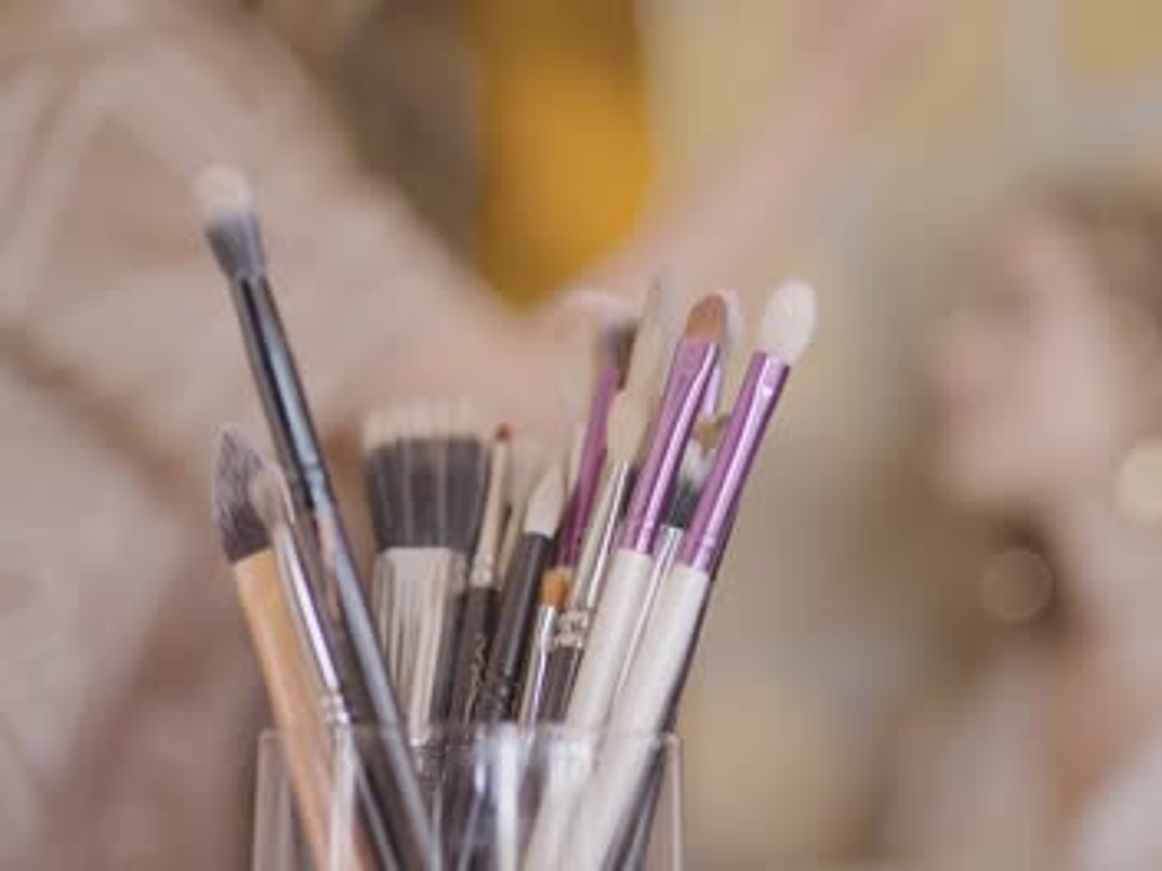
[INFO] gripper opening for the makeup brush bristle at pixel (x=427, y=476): 2.2 centimetres
